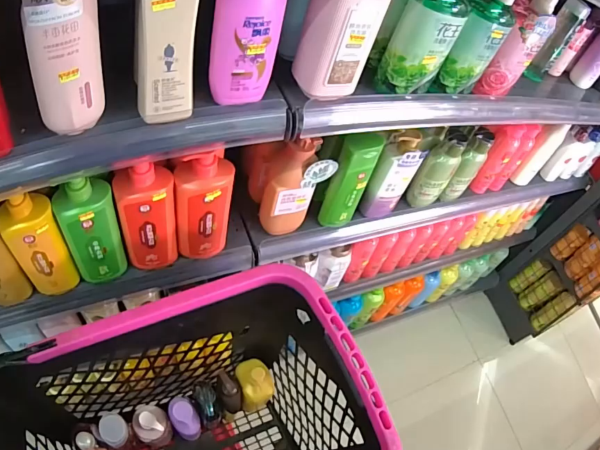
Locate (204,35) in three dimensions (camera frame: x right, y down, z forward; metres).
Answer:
(-0.102, -0.204, 0.416)

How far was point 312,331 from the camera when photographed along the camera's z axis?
2.236 feet

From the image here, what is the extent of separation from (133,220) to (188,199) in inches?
3.43

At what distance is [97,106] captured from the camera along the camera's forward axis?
0.418 m

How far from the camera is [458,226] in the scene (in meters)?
1.173

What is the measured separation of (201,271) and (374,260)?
0.501m

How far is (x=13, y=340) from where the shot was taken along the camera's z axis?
719mm

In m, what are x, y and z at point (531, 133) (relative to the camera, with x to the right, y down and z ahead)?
(0.537, -0.230, 0.882)

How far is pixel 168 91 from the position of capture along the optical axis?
1.380 feet

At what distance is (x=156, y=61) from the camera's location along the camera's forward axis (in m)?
0.389

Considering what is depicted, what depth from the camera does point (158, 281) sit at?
75.8cm

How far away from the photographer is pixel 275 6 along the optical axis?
405 millimetres

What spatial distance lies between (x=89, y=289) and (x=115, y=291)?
0.051 meters

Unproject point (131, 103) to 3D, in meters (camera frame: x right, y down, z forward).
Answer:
(-0.191, -0.141, 0.444)

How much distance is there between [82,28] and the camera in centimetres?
32.8

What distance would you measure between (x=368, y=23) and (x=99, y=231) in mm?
452
